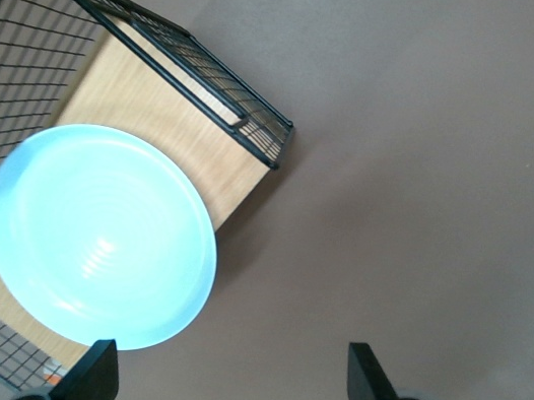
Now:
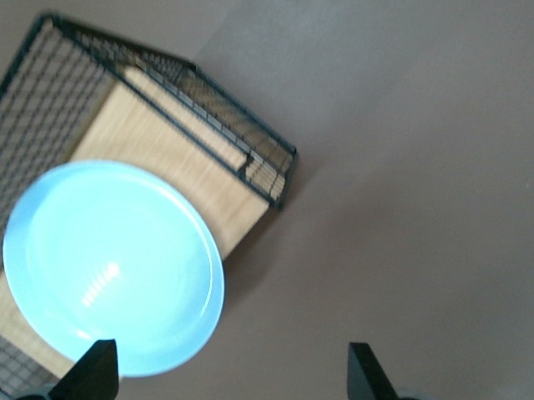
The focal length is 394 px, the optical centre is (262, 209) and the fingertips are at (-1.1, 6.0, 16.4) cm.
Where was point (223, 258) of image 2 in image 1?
[215, 229]
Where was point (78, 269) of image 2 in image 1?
[66, 243]
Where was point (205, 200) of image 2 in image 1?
[197, 168]
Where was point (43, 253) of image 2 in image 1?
[28, 224]
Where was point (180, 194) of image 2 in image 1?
[170, 160]
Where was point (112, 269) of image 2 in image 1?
[101, 245]
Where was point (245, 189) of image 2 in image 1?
[240, 153]
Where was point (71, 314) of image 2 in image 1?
[60, 291]
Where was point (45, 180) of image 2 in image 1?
[28, 143]
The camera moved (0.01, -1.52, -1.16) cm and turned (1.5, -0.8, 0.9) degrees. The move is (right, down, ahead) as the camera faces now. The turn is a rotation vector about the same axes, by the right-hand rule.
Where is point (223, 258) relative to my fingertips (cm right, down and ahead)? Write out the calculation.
Same point in image 1: (215, 229)
Lens distortion: small
With the camera's turn undone = (215, 229) rotated by (-1.5, 0.8, -0.9) degrees = (221, 240)
Parallax in y = 240 − 258 = -18 px
Pixels from centre = 240 − 209 = 31 px
Depth = (focal length × move down − pixels from centre × move ahead) ÷ parallax = (394 × (-1.52) − 31 × (-1.16)) ÷ (-18) = (-598.88 − (-35.96)) ÷ (-18) = -562.92 ÷ (-18) = 31.3 cm
Right of the camera = (x − centre x) × depth ÷ focal length = (223 − 262) × 31.3 ÷ 394 = -3.1 cm
Down from the camera = (y − centre y) × depth ÷ focal length = (258 − 209) × 31.3 ÷ 394 = 3.9 cm
Offset = (right, down, depth) − fingertips = (-3.1, 3.9, 31.3) − (-1.1, 6.0, 16.4) = (-2.0, -2.1, 14.9) cm
Would the fingertips close on that exact spot? no
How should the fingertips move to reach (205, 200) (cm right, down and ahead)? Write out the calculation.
Same point in image 1: (197, 168)
Lens distortion: small
With the camera's turn undone = (197, 168) rotated by (-1.5, 0.8, -0.9) degrees = (202, 179)
Parallax in y = 179 − 200 = -21 px
Pixels from centre = 179 − 209 = -30 px
Depth = (focal length × move down − pixels from centre × move ahead) ÷ parallax = (394 × (-1.52) − (-30) × (-1.16)) ÷ (-21) = (-598.88 − 34.8) ÷ (-21) = -633.68 ÷ (-21) = 30.2 cm
Right of the camera = (x − centre x) × depth ÷ focal length = (205 − 262) × 30.2 ÷ 394 = -4.4 cm
Down from the camera = (y − centre y) × depth ÷ focal length = (200 − 209) × 30.2 ÷ 394 = -0.7 cm
Offset = (right, down, depth) − fingertips = (-4.4, -0.7, 30.2) − (-1.1, 6.0, 16.4) = (-3.3, -6.7, 13.8) cm
Would the fingertips close on that exact spot? no
